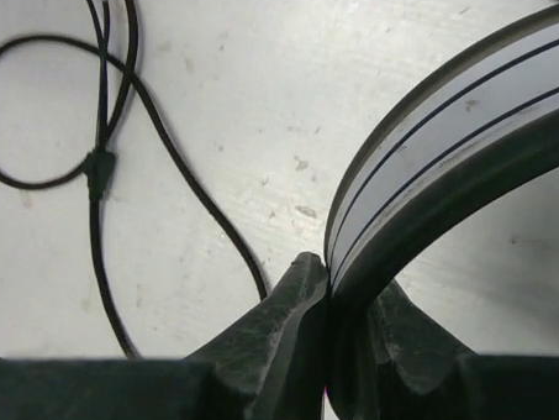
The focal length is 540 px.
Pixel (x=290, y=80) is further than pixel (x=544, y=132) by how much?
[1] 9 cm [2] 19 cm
[2]
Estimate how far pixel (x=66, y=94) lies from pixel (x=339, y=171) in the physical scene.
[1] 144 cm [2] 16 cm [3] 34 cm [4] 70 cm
[2]
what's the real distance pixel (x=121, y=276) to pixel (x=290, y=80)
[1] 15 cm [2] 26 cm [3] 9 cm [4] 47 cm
[1]
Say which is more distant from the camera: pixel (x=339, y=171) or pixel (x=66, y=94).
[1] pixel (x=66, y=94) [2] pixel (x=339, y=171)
[1]
